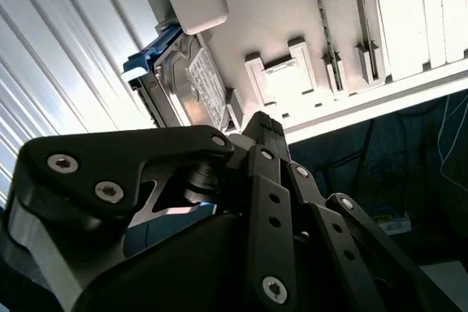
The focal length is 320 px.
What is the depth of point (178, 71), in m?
0.230
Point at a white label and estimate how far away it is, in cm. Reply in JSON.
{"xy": [204, 77], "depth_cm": 28.8}
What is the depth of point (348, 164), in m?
1.379
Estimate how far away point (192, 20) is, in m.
0.192
